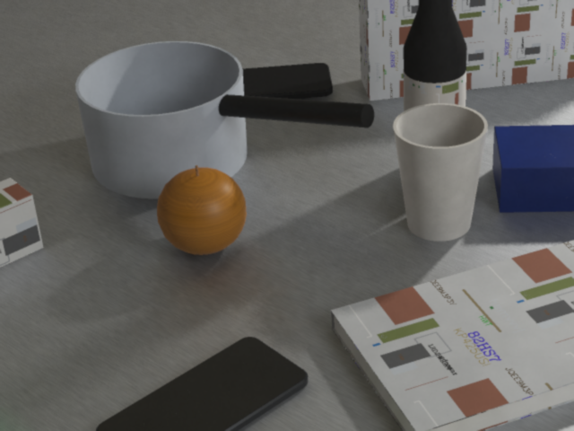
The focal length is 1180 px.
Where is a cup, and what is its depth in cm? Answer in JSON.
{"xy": [439, 170], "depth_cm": 104.3}
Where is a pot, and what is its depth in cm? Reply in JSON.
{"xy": [186, 135], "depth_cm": 115.3}
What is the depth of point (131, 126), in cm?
114.3
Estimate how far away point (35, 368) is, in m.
0.977
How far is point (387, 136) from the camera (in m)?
1.268
